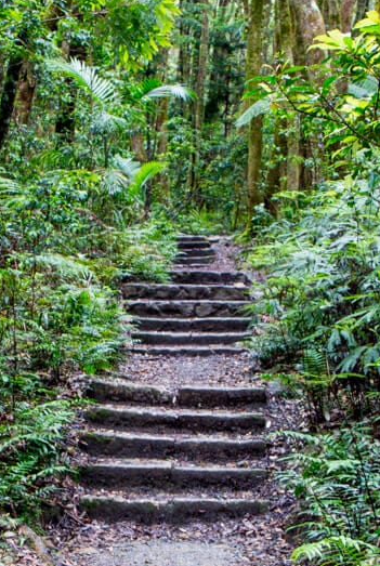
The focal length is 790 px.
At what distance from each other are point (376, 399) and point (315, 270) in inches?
48.1

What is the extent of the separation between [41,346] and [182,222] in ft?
39.1

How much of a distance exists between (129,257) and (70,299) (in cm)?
314

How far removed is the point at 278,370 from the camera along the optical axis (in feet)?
23.0

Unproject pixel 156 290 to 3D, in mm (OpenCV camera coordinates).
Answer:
(-419, 97, 9780)

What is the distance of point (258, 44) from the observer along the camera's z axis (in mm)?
15015

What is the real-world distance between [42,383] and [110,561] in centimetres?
203

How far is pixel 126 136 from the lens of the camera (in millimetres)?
12569

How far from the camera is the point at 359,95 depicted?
577 centimetres

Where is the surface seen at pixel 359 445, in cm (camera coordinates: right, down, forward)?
(106, 102, 499)

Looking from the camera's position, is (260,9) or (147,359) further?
(260,9)

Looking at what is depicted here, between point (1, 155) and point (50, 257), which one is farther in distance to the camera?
point (1, 155)

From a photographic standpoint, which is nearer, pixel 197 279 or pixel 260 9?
pixel 197 279

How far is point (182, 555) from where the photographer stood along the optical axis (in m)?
4.96

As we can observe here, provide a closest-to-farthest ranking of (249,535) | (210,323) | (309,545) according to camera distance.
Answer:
(309,545) → (249,535) → (210,323)

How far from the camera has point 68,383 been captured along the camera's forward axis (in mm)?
6737

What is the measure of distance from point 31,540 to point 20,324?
2270 mm

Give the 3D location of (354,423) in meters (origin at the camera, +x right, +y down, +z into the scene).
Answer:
(1.13, 0.97, 5.49)

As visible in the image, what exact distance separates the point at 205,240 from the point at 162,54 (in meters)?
12.6

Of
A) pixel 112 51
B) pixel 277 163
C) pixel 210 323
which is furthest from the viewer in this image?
pixel 277 163

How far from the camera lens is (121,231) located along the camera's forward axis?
11.2 metres

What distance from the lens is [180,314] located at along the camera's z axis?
938cm

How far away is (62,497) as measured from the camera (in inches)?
213
